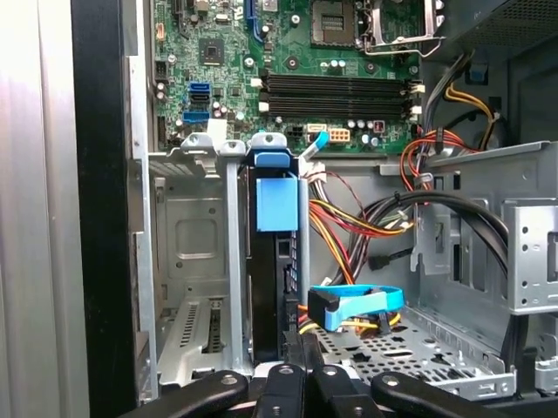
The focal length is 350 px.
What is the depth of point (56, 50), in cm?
29.7
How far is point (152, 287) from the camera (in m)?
0.15
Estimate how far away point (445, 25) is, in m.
0.30
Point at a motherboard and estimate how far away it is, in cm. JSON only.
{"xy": [245, 67], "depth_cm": 30.4}
